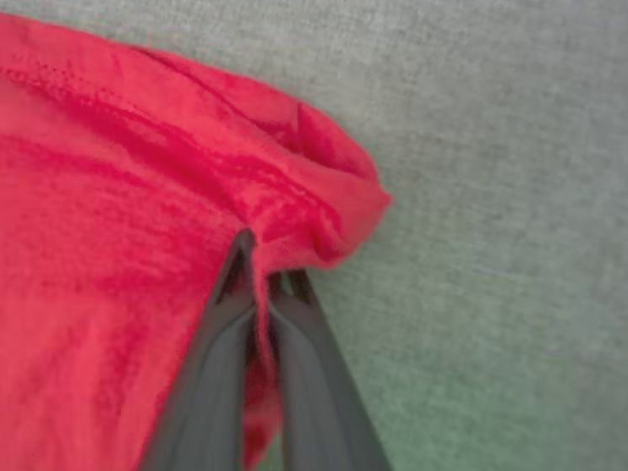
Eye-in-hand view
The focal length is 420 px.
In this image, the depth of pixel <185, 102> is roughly 0.103 metres.
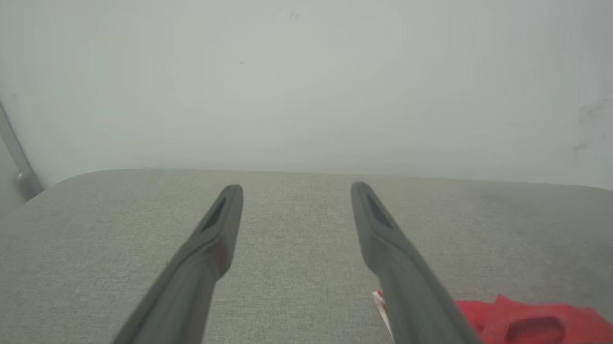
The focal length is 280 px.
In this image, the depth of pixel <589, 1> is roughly 0.516 metres.
